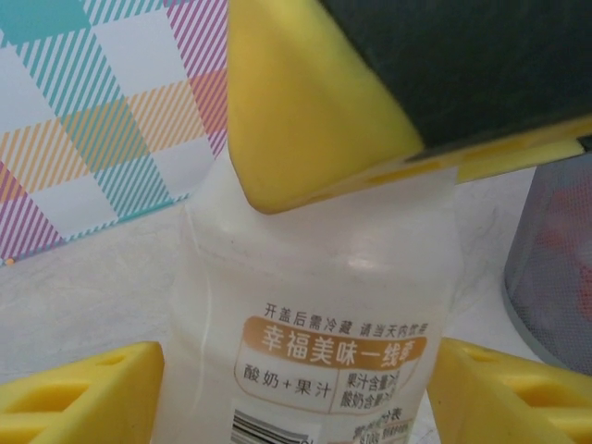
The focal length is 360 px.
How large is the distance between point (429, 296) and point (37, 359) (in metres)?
0.47

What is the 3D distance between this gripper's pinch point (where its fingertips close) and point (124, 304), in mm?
403

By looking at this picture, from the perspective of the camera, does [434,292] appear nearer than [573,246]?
Yes

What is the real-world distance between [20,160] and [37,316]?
20.6 centimetres

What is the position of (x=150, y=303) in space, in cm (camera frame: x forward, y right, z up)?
(43.2, -16.8, -9.6)

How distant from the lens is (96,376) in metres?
0.07

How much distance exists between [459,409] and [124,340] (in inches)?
15.81

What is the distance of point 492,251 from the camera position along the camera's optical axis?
1.376ft

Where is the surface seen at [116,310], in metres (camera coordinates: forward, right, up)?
(0.432, -0.209, -0.104)

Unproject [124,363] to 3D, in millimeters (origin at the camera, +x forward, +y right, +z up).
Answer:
(76, -35, -30)

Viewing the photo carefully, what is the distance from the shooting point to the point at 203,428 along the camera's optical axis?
0.08m

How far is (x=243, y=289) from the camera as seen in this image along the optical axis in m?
0.07

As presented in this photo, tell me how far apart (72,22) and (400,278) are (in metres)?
0.50

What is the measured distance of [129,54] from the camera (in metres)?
0.45

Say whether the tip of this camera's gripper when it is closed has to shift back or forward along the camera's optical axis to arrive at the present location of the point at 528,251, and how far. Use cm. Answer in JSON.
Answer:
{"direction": "forward", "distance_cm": 21.7}

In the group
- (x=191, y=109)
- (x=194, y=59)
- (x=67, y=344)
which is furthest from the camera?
(x=191, y=109)

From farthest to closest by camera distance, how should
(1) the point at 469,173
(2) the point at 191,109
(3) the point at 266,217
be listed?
(2) the point at 191,109, (1) the point at 469,173, (3) the point at 266,217

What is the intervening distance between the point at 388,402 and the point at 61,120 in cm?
53.2

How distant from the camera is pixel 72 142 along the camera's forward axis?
487 millimetres

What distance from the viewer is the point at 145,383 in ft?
0.27

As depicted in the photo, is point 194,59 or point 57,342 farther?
point 194,59

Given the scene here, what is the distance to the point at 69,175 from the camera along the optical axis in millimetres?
510

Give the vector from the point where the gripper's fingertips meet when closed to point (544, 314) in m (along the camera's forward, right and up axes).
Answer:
(0.210, 0.213, -0.042)

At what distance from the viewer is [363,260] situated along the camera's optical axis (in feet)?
0.22

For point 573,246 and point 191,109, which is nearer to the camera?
point 573,246

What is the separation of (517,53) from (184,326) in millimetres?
72

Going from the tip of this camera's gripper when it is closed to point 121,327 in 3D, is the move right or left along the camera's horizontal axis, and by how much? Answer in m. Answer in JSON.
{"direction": "left", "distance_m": 0.194}
